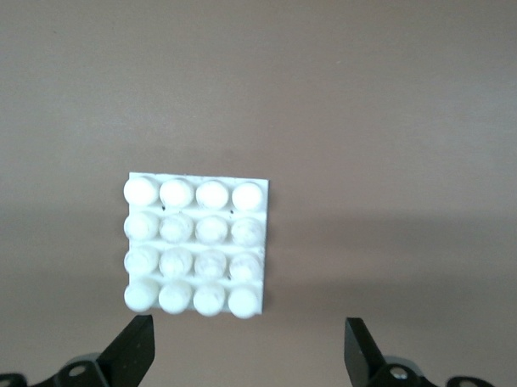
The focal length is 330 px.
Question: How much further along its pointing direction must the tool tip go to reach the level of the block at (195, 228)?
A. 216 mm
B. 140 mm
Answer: B. 140 mm

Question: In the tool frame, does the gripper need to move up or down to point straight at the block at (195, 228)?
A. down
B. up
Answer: B. up

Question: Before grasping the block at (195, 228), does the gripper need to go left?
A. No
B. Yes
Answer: B. Yes

